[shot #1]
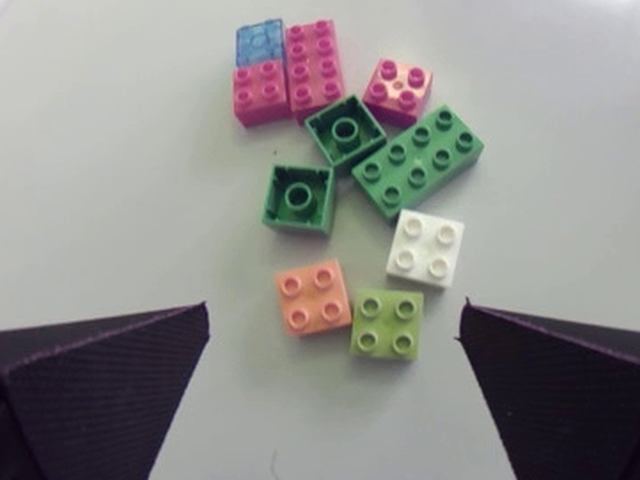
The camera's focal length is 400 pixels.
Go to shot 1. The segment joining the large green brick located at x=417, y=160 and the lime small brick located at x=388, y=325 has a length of 81 mm.
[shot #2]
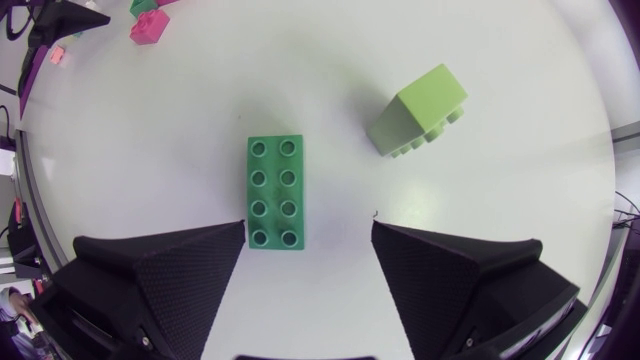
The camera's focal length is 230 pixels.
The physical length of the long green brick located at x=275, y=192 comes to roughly 61 mm.
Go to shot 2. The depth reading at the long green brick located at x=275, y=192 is 119 mm.
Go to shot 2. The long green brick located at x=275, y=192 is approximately 31 mm in width.
